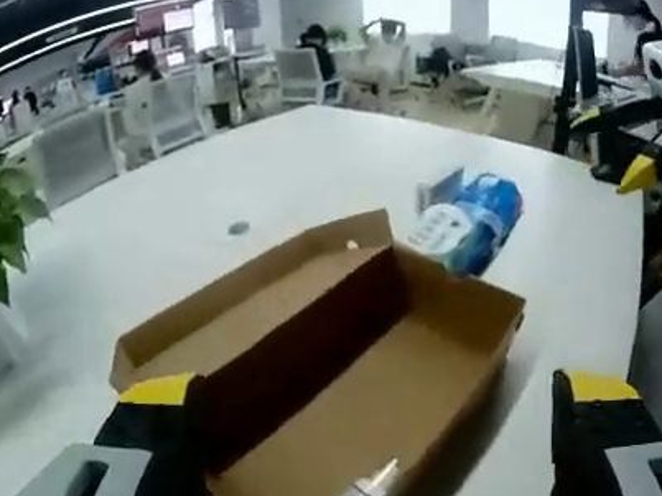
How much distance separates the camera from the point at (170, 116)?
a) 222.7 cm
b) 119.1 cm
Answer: a
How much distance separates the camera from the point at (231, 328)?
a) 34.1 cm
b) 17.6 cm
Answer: a
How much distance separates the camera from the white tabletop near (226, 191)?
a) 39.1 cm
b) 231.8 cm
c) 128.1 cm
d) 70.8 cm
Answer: d
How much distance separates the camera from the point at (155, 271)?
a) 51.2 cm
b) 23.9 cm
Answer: a
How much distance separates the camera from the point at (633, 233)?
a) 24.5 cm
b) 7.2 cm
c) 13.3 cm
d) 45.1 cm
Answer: d
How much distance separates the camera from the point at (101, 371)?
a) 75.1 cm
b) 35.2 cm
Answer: b
